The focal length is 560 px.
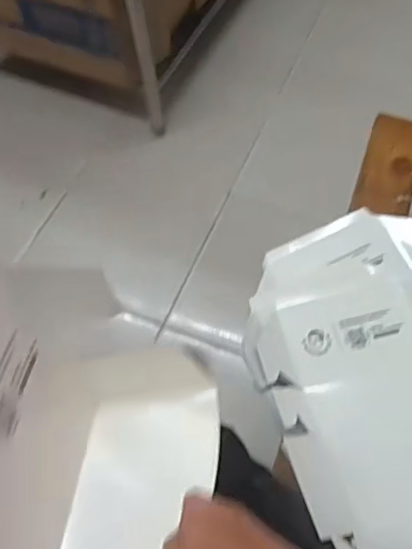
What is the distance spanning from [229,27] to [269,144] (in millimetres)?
556

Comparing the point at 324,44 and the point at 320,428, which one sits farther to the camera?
the point at 324,44

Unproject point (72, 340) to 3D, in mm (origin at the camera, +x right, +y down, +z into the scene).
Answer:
(-105, 51, 459)

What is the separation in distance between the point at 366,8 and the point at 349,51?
0.548 ft

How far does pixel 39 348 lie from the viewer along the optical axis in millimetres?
433

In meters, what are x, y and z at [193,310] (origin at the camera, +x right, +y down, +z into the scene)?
(-0.026, 0.081, 1.323)

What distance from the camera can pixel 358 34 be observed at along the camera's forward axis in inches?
71.78

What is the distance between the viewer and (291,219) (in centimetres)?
139.1

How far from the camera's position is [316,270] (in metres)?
0.76

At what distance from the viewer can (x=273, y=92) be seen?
173.5 cm

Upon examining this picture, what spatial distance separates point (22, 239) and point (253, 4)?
44.98 inches

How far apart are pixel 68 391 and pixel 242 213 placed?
1026mm

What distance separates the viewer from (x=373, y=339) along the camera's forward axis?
0.72 m

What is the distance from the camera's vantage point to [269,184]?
1.48 m

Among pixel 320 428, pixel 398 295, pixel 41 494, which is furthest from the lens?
pixel 398 295

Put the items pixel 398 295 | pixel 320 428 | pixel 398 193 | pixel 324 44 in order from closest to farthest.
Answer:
pixel 320 428 < pixel 398 295 < pixel 398 193 < pixel 324 44

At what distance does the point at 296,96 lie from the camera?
1712 mm

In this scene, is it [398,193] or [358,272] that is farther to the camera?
[398,193]

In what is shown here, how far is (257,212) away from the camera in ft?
4.67

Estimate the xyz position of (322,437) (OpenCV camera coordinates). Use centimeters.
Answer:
(13.7, 18.8, 65.3)

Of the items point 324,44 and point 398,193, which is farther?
point 324,44

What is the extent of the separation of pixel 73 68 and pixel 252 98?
0.56 metres

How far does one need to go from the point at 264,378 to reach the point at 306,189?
88.3 centimetres
